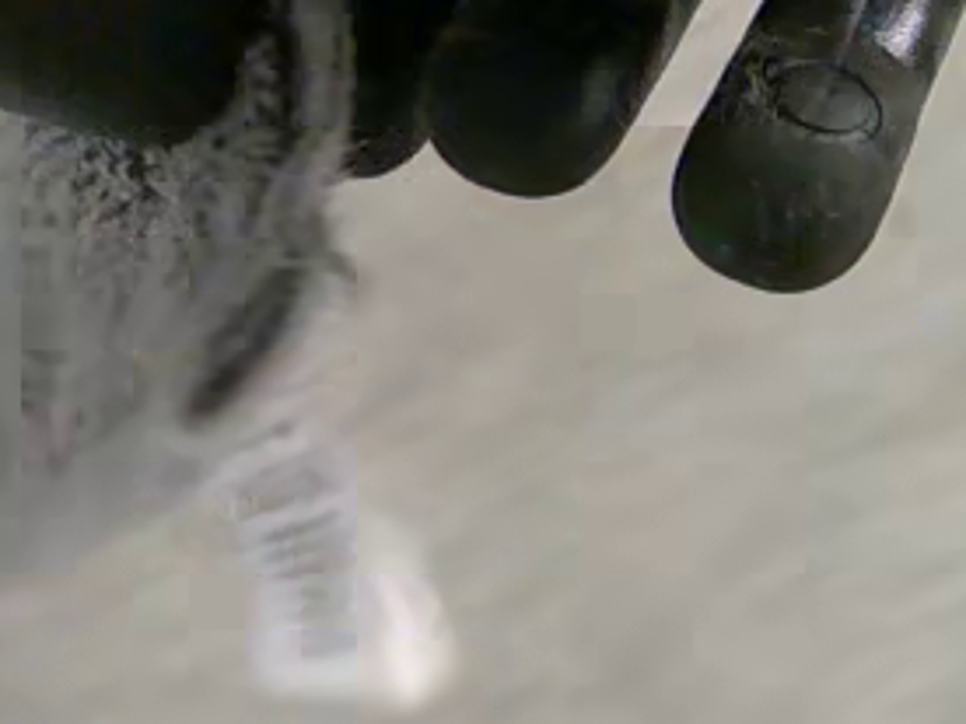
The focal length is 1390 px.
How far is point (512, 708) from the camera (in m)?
0.580
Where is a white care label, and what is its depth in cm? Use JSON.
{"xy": [344, 624], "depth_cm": 58.5}
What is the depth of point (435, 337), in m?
0.594
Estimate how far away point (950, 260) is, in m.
0.590
